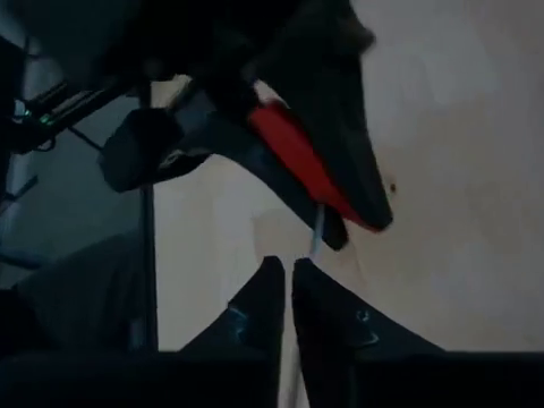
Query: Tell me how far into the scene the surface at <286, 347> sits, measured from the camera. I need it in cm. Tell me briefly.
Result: Its depth is about 29.5 cm.
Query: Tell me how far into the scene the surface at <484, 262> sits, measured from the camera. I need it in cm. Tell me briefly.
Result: Its depth is about 24.8 cm.
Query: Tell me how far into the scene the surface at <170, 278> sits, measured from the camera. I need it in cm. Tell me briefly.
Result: Its depth is about 37.3 cm.
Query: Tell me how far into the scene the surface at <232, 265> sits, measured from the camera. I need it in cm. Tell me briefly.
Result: Its depth is about 34.2 cm.
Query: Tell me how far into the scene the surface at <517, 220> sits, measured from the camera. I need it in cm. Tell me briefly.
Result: Its depth is about 24.6 cm.
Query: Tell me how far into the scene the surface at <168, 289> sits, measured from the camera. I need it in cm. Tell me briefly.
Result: Its depth is about 37.1 cm.
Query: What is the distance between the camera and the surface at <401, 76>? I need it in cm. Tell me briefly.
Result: Maybe 31.3 cm.
